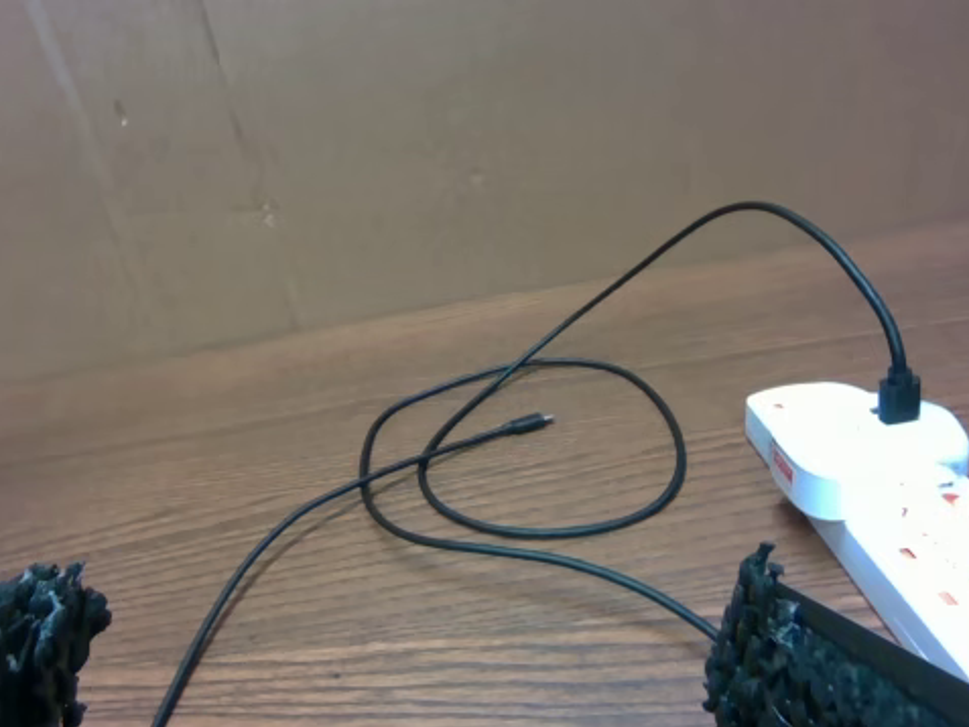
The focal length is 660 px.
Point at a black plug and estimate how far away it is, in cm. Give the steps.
Location: (898, 386)
Edge pixels: (898, 370), (898, 421)
Apparent size = 421 - 370 = 51 px
Actual size ≈ 2.2 cm
Distance = focal length · actual size / apparent size = 660 · 2.2 / 51 = 28.5 cm
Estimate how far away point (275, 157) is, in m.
0.577
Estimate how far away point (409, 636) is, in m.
0.302
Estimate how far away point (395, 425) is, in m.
0.460
